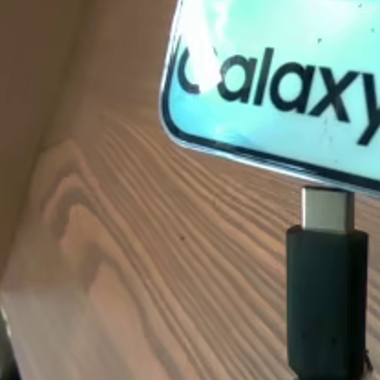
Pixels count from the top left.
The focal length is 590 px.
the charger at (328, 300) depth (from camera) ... 0.089 m
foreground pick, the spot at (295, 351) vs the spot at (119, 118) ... the spot at (295, 351)
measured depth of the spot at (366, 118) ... 0.075 m
